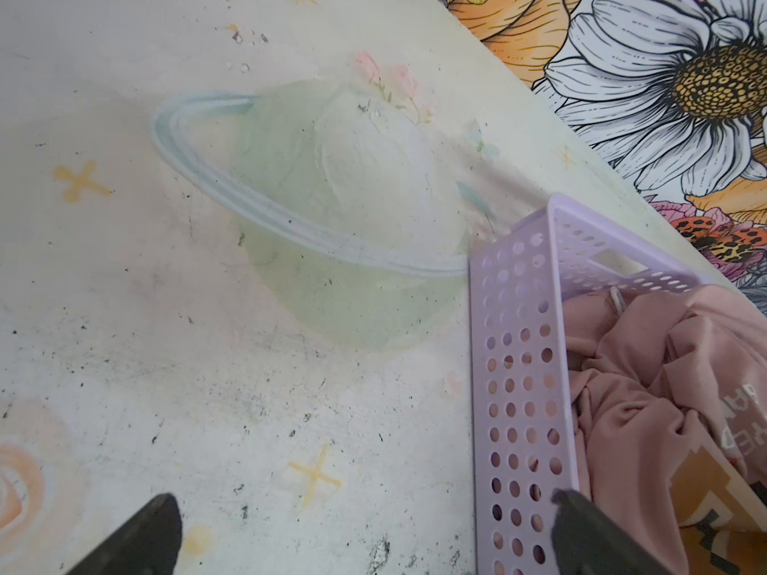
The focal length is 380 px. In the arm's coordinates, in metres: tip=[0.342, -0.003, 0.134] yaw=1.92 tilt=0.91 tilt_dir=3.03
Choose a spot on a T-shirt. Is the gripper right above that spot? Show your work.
T-shirt: pixel (724, 431)
Going straight down, the gripper lands at: (244, 478)
Error right in the image: about 0.275 m
Error up in the image: about 0.018 m
Image right, in the arm's axes = (cos(yaw), sin(yaw)) = (cos(1.92), sin(1.92)) = (-0.342, 0.940)
Image up, in the arm's axes = (-sin(yaw), cos(yaw)) = (-0.940, -0.342)
Move = error right * image right + error up * image up = 0.275 * (-0.342, 0.940) + 0.018 * (-0.940, -0.342) = (-0.111, 0.252) m
Goal = tip + move = (0.342, -0.003) + (-0.111, 0.252) = (0.231, 0.249) m
Distance to move = sqrt((-0.111)^2 + 0.252^2) = 0.275 m
Lined up (within 0.02 m)? 0.275 >= 0.02, so no
